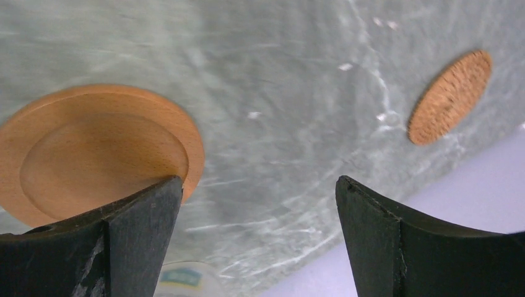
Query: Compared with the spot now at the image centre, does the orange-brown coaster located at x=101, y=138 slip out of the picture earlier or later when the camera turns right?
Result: Earlier
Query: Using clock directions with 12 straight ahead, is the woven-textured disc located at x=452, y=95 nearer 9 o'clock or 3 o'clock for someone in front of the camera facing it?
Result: 9 o'clock
